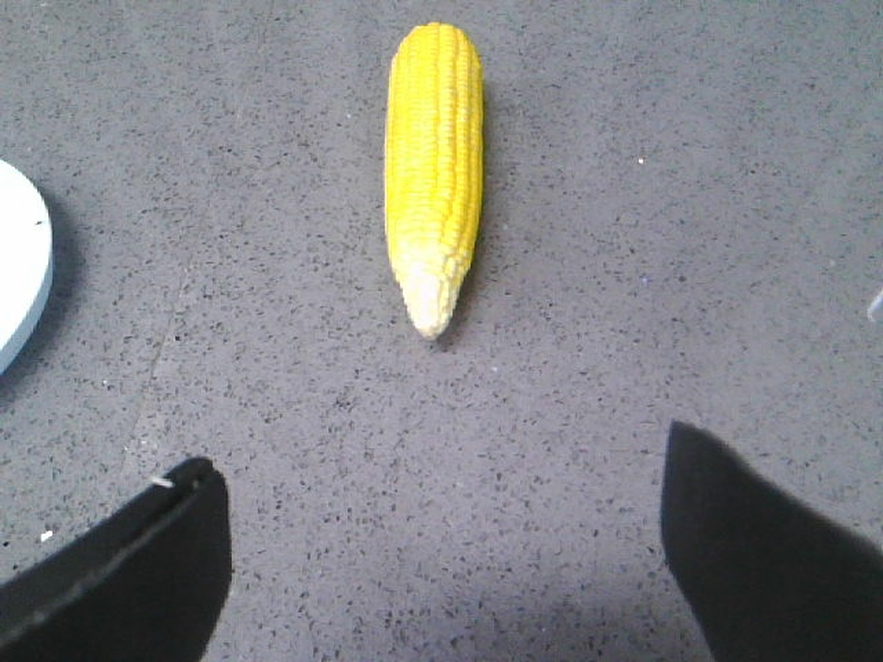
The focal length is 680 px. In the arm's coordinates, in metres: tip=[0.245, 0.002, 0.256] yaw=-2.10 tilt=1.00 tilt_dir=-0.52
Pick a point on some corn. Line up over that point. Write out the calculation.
Corn: pixel (435, 166)
Going straight down, the gripper lands: below the picture
Error right in the picture ≈ -0.007 m
Error up in the picture ≈ 0.194 m
Picture right, in the arm's axes = (cos(yaw), sin(yaw)) = (cos(-2.10), sin(-2.10)) = (-0.505, -0.863)
Picture up, in the arm's axes = (-sin(yaw), cos(yaw)) = (0.863, -0.505)
Move = error right × picture right + error up × picture up = -0.007 × (-0.505, -0.863) + 0.194 × (0.863, -0.505) = (0.171, -0.092) m
New position = tip + move = (0.245, 0.002) + (0.171, -0.092) = (0.416, -0.090) m
Distance to move = √(0.171² + (-0.092)²) = 0.194 m
Lined up before moving (within 0.02 m)? 0.194 ≥ 0.02, so no
